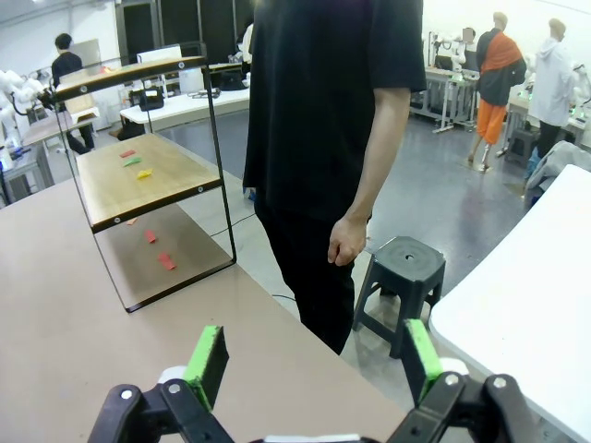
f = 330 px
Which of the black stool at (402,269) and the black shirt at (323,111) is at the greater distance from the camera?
the black stool

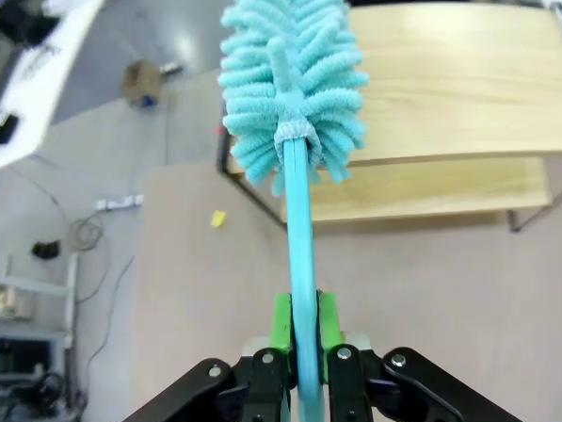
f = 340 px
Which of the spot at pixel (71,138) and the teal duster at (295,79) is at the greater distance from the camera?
the spot at pixel (71,138)

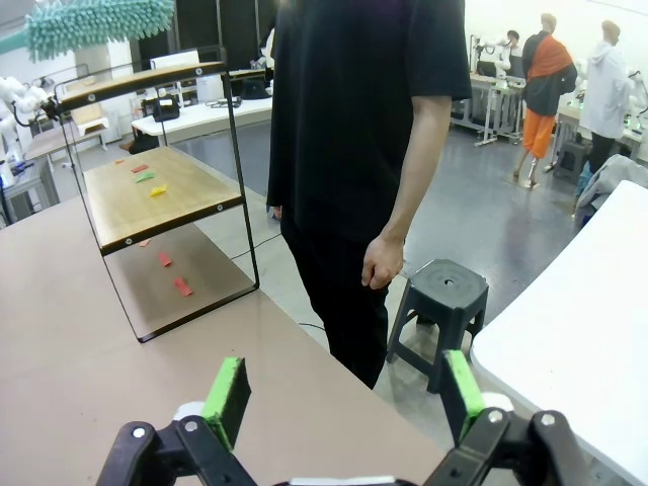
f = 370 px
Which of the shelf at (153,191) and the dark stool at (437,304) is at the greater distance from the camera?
the dark stool

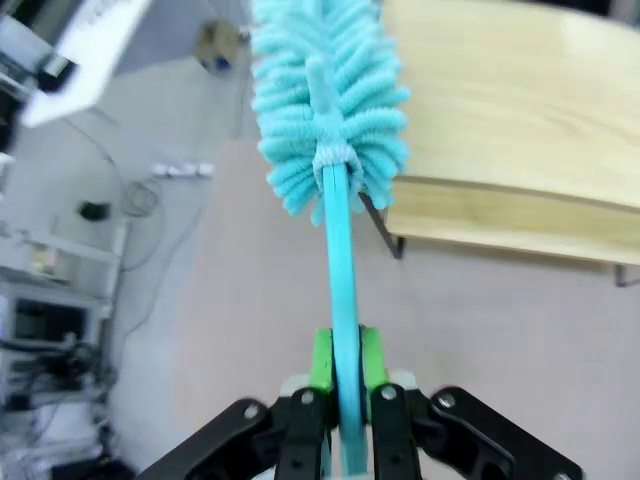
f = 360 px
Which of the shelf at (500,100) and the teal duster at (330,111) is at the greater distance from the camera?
the shelf

